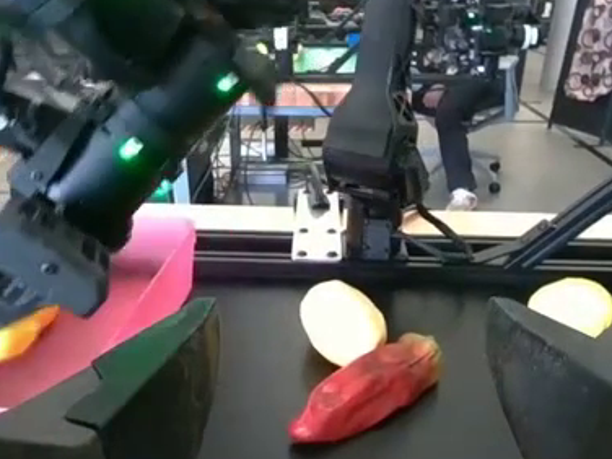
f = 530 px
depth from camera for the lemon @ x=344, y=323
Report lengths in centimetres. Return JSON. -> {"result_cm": 39}
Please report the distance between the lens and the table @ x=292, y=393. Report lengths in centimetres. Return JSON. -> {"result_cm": 38}
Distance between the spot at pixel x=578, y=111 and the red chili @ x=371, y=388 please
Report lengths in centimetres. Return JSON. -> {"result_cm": 396}
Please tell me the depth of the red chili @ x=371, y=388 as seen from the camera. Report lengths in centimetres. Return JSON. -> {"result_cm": 34}
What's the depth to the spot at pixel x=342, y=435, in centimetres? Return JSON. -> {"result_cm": 33}
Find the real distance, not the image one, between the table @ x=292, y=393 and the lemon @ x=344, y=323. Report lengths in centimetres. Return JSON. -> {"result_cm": 6}
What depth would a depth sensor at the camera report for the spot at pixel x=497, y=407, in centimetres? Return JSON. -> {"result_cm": 36}
